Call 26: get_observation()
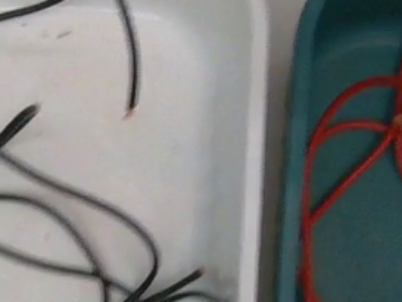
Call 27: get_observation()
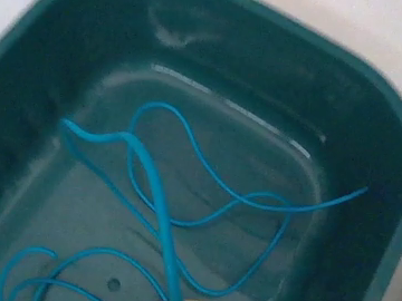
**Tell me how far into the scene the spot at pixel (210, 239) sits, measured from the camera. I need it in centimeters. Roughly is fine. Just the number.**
21

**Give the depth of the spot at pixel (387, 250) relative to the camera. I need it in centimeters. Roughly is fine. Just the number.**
15

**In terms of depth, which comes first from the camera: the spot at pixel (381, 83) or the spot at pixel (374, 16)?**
spot at pixel (381, 83)

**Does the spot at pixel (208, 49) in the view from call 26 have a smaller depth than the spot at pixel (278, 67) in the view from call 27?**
no

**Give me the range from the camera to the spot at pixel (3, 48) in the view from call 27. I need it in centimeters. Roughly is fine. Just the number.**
16

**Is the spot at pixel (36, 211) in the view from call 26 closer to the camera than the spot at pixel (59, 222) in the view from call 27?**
no

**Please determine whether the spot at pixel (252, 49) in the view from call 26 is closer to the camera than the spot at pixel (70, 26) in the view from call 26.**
yes

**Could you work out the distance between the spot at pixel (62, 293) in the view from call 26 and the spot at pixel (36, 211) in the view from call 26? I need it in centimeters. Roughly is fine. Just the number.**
4

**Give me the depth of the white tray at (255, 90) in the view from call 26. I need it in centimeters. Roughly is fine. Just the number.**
21

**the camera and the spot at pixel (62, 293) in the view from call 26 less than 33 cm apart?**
yes

